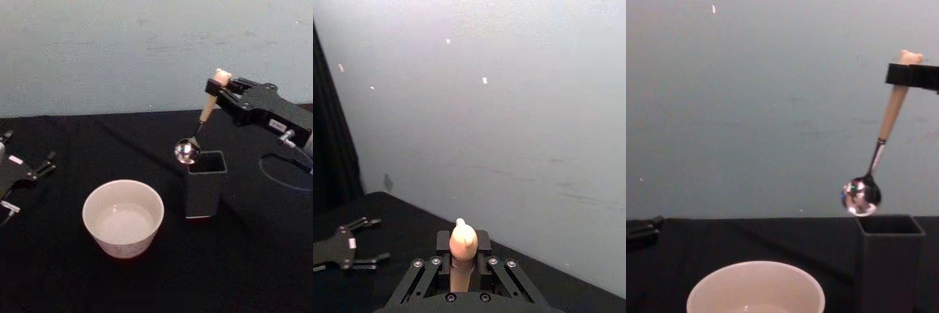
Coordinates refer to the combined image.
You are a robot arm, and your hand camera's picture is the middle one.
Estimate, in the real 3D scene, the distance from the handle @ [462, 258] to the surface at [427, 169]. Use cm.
Roughly 58.1 centimeters.
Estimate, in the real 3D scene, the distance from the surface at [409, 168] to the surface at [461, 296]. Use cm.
Roughly 70.3 centimeters.
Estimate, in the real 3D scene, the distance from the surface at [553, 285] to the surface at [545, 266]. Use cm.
Roughly 4.4 centimeters.
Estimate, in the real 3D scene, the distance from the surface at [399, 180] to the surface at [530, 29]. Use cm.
Roughly 60.8 centimeters.
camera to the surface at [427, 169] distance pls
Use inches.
Roughly 28.1 inches.
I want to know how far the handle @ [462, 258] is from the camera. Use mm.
Roughly 144 millimeters.
